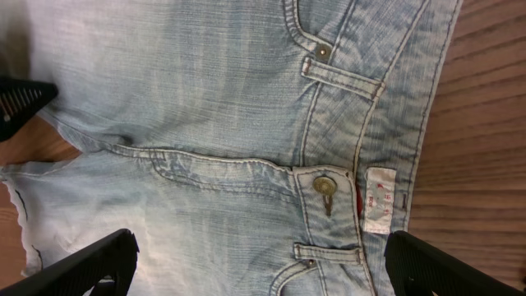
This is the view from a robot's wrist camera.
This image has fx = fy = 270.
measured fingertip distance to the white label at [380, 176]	12.8 cm.
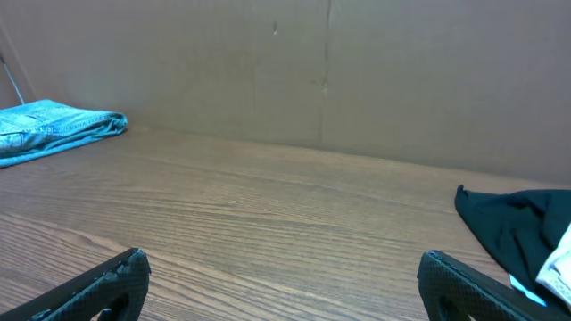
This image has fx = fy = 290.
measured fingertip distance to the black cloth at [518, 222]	44.4 cm.
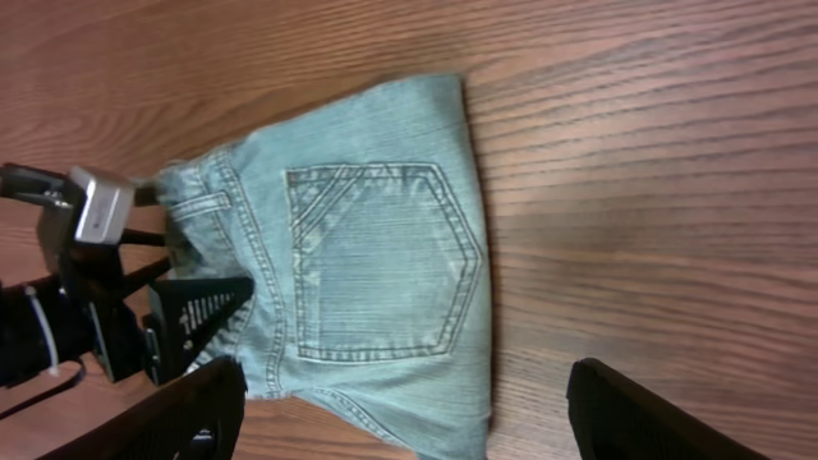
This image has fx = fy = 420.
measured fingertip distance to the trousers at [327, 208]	20.0 cm.
